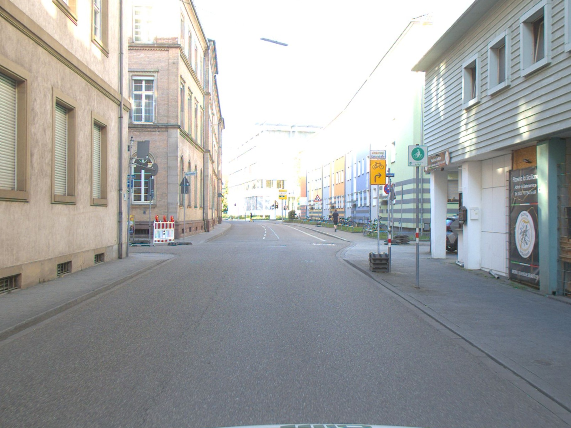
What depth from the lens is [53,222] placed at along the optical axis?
12.6m

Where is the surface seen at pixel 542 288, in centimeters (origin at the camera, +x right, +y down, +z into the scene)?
(543, 149, 1208)

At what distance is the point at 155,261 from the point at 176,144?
520 inches

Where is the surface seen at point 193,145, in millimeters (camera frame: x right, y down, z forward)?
(-6009, -4277, 37636)

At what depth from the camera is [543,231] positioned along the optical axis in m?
11.9

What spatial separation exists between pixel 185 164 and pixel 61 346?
27.6 m

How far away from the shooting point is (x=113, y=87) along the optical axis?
1764 centimetres

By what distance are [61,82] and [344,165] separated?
51.9 metres

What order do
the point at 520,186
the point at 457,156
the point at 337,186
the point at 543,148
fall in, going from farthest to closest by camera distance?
1. the point at 337,186
2. the point at 457,156
3. the point at 520,186
4. the point at 543,148

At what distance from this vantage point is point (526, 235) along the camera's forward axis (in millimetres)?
12932

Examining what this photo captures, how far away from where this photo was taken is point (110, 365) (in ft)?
21.7

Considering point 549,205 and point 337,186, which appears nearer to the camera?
point 549,205

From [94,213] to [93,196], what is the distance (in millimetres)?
473

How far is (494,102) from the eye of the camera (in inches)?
546

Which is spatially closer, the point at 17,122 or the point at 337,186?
the point at 17,122

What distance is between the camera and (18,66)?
10.7 m

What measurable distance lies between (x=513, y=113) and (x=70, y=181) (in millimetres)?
10457

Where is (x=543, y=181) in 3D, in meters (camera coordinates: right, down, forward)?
(5.33, -0.64, 11.80)

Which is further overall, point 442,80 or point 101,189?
point 442,80

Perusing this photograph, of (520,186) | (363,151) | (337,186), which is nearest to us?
(520,186)

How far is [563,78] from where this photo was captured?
1051 cm

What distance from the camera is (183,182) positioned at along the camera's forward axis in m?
32.0

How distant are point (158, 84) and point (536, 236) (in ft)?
78.8
